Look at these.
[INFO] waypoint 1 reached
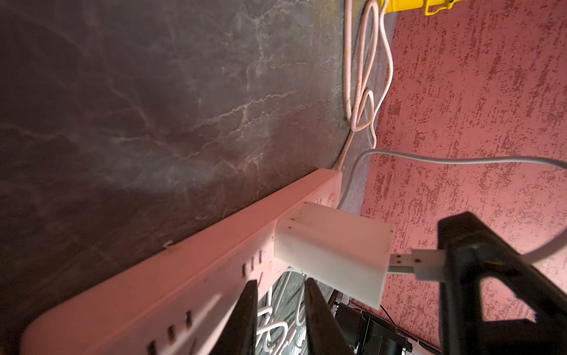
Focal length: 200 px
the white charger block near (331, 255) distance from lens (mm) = 97
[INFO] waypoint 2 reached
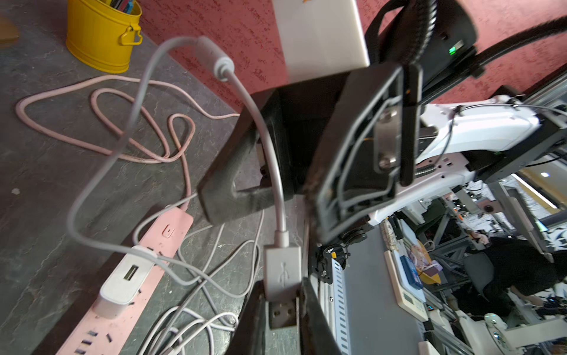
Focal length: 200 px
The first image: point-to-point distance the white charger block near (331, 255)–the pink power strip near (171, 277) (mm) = 69
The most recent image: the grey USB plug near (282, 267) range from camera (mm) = 88
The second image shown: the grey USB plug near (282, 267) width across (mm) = 15
